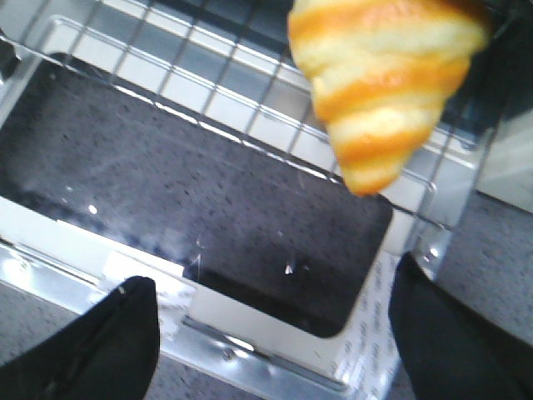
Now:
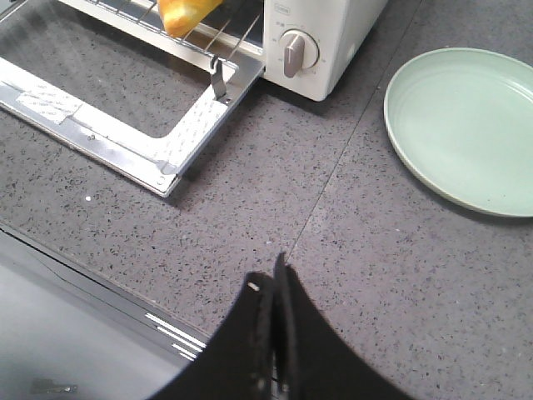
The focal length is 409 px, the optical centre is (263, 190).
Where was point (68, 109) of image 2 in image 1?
[178, 304]
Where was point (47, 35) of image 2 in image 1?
[69, 103]
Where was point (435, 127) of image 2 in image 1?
out of view
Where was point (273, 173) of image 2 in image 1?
hidden
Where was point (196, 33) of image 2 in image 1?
hidden
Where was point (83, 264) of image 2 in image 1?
out of view
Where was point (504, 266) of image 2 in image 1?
out of view
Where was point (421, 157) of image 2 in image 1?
out of view
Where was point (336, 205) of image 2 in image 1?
out of view
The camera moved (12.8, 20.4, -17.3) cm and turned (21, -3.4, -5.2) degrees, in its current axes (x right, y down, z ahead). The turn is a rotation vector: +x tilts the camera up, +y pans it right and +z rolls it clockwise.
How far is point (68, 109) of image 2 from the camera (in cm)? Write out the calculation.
Same point in image 1: (178, 304)
Lens distortion: small
Corrected for the turn = (178, 304) rotated by (-21, 3.4, 5.2) degrees = (170, 481)
Disparity in y = 481 - 109 = 372 px
Pixels from centre = 481 - 190 = 291 px
Depth = (focal length * move down - pixels from centre * move ahead) / disparity = (409 * 20.4 - 291 * (-17.3)) / 372 = (8343.6 - (-5034.3)) / 372 = 13377.9 / 372 = 36.0 cm
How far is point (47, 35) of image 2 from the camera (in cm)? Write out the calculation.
Same point in image 1: (69, 103)
Lens distortion: small
Corrected for the turn = (69, 103) rotated by (-21, 3.4, 5.2) degrees = (103, 239)
Disparity in y = 239 - 35 = 204 px
Pixels from centre = 239 - 190 = 49 px
Depth = (focal length * move down - pixels from centre * move ahead) / disparity = (409 * 20.4 - 49 * (-17.3)) / 204 = (8343.6 - (-847.7)) / 204 = 9191.3 / 204 = 45.1 cm
